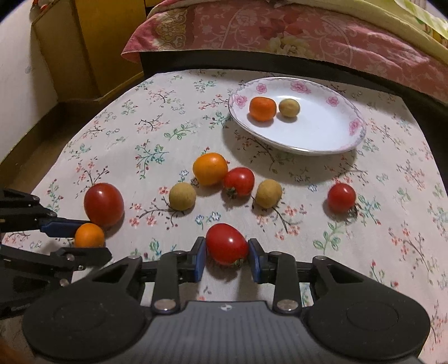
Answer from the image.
Operator: If the yellow cabinet at pixel [92, 42] were pushed a little toward the left edge of the frame, would it get farther from the centre?
Robot: Yes.
Operator: Should the photographer's focus distance for the red tomato at pixel [226, 244] be set farther or nearer compared with that for the orange fruit at pixel [210, 168]?
Robot: Nearer.
Operator: In a depth map coloured red for near and blue for far, would the red tomato at pixel [226, 244] be bluer than the orange fruit at pixel [210, 168]?
Robot: No.
Operator: With pixel rows counted downward from the top edge, which has the smaller row number, the red tomato at pixel [226, 244] or the orange fruit at pixel [210, 168]?
Robot: The orange fruit.
Operator: Taking image rows numbered from the bottom, is the row of the red tomato at pixel [226, 244] minus the row of the orange fruit at pixel [210, 168] negative or positive?
Robot: Negative.
